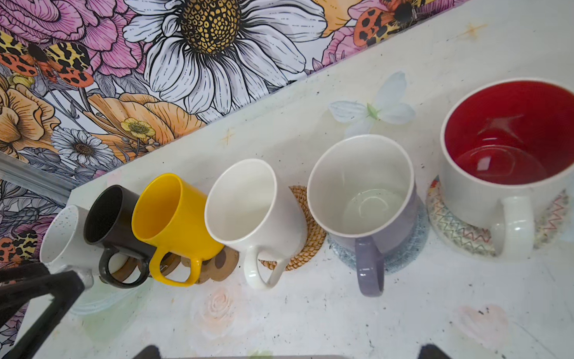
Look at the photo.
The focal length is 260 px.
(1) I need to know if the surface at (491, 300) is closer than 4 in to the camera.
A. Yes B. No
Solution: B
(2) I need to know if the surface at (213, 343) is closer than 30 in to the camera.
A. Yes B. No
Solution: A
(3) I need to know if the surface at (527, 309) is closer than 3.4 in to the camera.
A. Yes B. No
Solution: B
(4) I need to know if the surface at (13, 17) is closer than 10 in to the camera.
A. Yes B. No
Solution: B
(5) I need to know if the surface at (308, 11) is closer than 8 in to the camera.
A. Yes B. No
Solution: B
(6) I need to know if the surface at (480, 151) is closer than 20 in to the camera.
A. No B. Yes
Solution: B
